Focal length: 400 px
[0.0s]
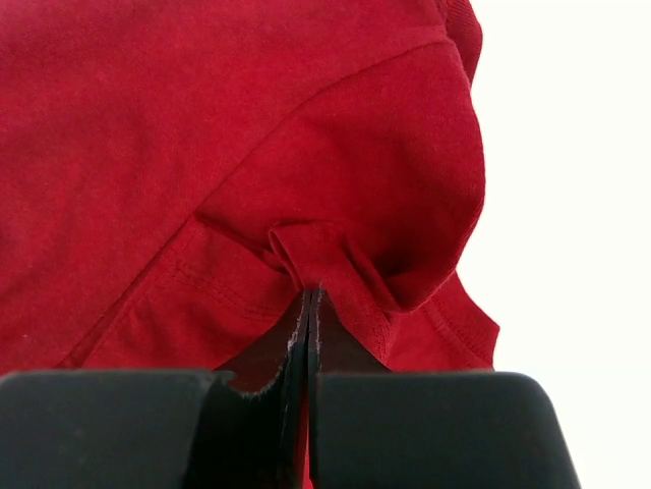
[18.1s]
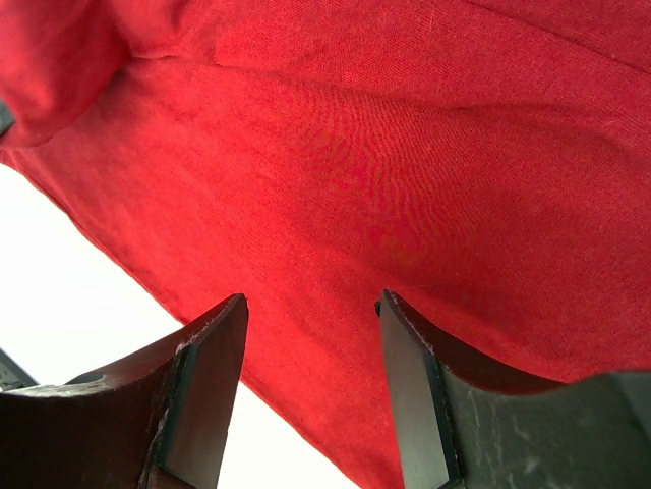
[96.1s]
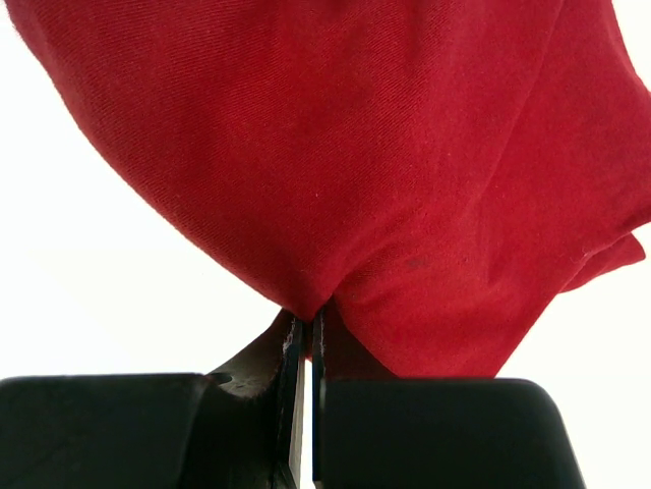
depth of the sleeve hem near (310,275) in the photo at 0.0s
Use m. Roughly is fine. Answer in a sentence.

I'd estimate 0.15 m.

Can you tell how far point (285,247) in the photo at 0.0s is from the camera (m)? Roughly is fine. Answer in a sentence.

That's 0.15 m.

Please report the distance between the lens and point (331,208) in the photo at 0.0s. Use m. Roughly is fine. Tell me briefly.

Depth: 0.16 m.

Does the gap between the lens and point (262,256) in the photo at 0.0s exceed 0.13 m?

yes

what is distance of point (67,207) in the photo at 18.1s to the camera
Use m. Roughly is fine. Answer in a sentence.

Its depth is about 0.29 m.

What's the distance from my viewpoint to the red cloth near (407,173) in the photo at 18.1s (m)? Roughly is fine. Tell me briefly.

Somewhere near 0.15 m.

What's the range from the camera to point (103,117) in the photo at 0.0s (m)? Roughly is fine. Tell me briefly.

About 0.14 m from the camera.

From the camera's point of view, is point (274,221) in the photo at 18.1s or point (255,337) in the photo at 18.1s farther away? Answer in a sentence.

That would be point (255,337) in the photo at 18.1s.

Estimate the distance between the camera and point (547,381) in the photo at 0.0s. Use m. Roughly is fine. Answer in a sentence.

That's 0.24 m.

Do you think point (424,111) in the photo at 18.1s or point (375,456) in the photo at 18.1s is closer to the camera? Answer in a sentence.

The closer one is point (424,111) in the photo at 18.1s.

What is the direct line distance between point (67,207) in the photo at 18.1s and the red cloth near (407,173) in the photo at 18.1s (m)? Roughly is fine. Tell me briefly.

Roughly 0.26 m in a straight line.

